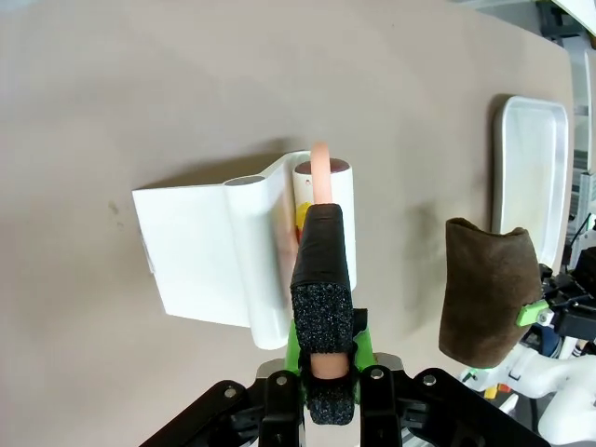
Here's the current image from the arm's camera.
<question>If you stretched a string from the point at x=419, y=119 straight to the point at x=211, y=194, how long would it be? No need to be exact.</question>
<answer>Roughly 10 inches.</answer>
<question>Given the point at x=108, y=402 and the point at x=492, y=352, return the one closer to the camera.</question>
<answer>Looks like the point at x=108, y=402.</answer>
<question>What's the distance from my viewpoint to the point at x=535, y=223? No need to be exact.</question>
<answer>The camera is 21 inches from the point at x=535, y=223.</answer>
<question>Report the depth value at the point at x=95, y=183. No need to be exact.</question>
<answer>Somewhere near 8 inches.</answer>
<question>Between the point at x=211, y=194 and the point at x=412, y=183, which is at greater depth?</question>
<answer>That's the point at x=412, y=183.</answer>
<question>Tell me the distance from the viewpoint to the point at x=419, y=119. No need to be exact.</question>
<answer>The camera is 13 inches from the point at x=419, y=119.</answer>
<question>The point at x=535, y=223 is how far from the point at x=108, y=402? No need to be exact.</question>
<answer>They're about 28 inches apart.</answer>
